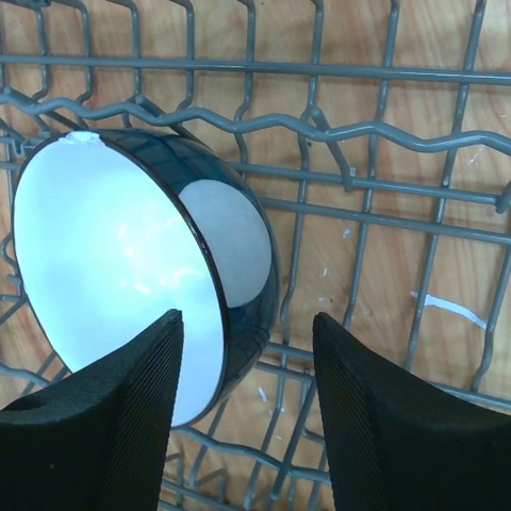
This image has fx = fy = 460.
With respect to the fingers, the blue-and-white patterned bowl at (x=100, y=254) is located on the left.
